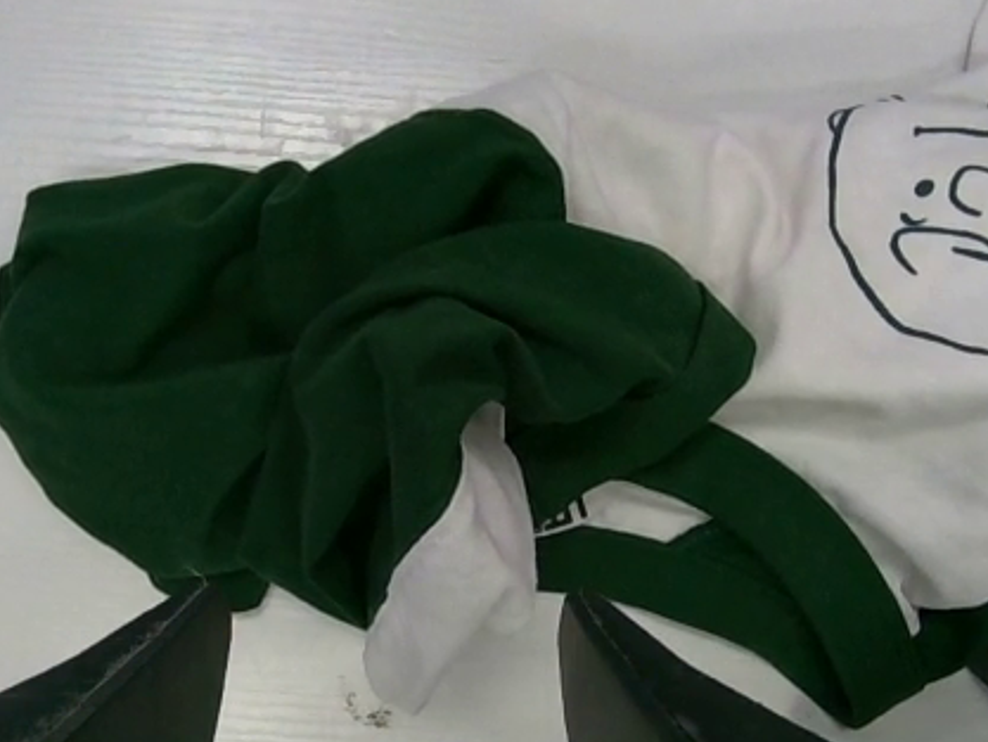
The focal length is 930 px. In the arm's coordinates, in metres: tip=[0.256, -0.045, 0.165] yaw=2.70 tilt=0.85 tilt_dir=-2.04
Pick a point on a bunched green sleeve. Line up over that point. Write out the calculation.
Bunched green sleeve: at (313, 373)
Going straight down, the gripper lands at: (388, 569)
Gap right in the image ≈ -0.018 m
Gap up in the image ≈ 0.045 m
Image right, in the arm's axes = (cos(yaw), sin(yaw)) = (cos(2.70), sin(2.70)) = (-0.904, 0.427)
Image up, in the arm's axes = (-sin(yaw), cos(yaw)) = (-0.427, -0.904)
Move = gap right × image right + gap up × image up = -0.018 × (-0.904, 0.427) + 0.045 × (-0.427, -0.904) = (-0.003, -0.048) m
New position = tip + move = (0.256, -0.045) + (-0.003, -0.048) = (0.253, -0.093) m
Distance to move = √((-0.003)² + (-0.048)²) = 0.048 m
Lined up before moving (within 0.02 m)? 0.048 ≥ 0.02, so no
